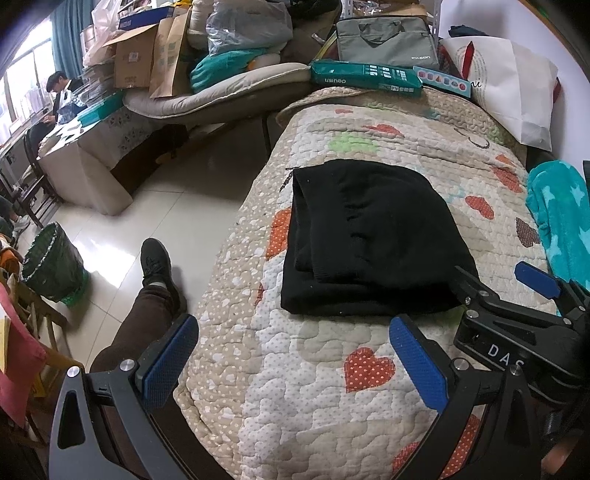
Question: What's the distance to the surface at x=332, y=69 from the camera position? Tell me briefly.
Answer: The camera is 0.509 m from the surface at x=332, y=69.

Question: Which is the far one, the surface at x=420, y=106 or the surface at x=149, y=207? Tell me briefly.
Answer: The farther one is the surface at x=149, y=207.

Question: quick check: the surface at x=252, y=228 or the surface at x=458, y=123 closer to cam? Tell me briefly.
Answer: Pretty sure it's the surface at x=252, y=228.

